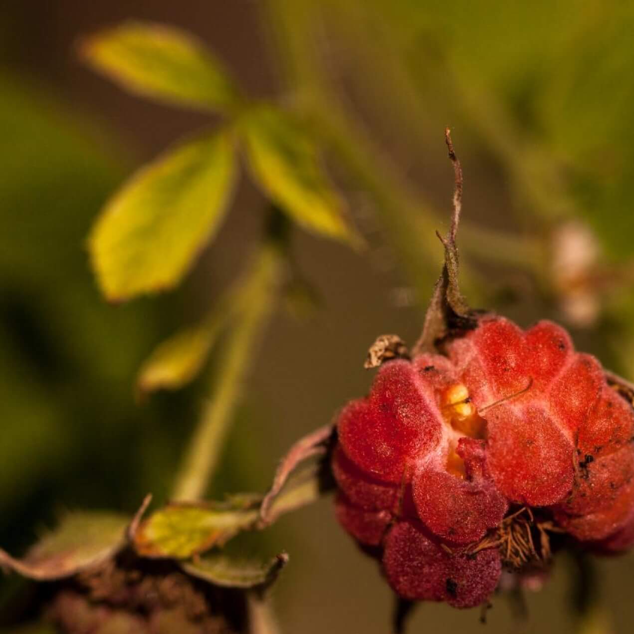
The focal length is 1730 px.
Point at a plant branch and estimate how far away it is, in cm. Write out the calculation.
Pixel: (231, 369)
Opposite edges: (187, 499), (275, 240)
Apparent span = sqrt((275 - 187)^2 + (499 - 240)^2) = 274 px
True span: about 1.6 cm
Distance = focal length * true span / apparent span = 1730 * 1.6 / 274 = 10.1 cm
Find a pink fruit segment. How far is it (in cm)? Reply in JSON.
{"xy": [390, 424], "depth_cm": 7.3}
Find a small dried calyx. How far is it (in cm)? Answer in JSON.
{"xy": [150, 621], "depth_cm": 8.9}
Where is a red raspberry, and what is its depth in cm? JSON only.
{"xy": [491, 463], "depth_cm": 7.2}
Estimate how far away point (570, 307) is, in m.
0.112
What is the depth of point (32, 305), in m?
0.136
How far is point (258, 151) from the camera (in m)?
0.095
